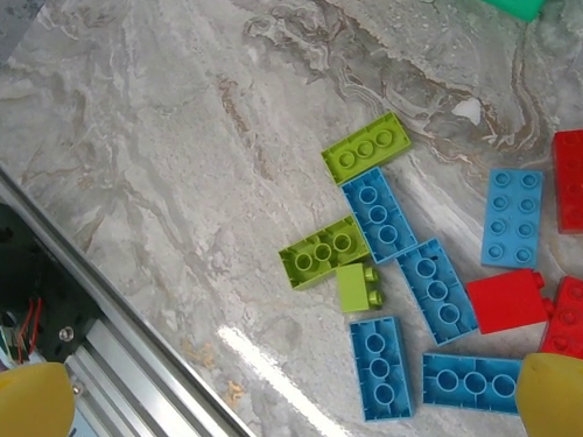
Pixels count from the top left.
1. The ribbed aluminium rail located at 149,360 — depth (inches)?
15.6
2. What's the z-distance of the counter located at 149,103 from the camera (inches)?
18.0
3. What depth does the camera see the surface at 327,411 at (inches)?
13.0
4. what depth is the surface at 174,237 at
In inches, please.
16.2
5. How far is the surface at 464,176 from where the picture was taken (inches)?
12.8
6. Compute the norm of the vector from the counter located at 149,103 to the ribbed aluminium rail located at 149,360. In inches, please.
9.8
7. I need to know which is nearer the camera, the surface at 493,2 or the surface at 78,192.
surface at 493,2
